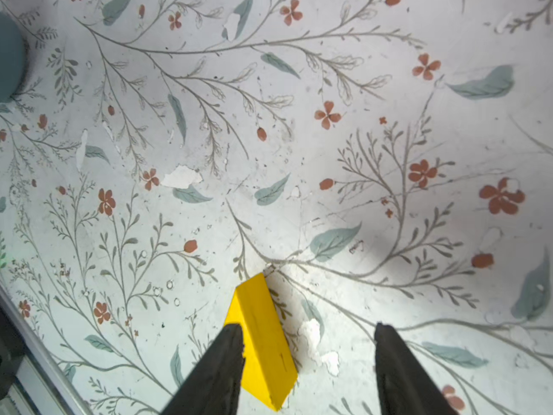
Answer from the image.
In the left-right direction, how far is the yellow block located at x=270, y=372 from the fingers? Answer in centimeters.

1.8 to the left

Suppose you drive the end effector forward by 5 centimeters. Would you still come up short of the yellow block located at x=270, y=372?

No.

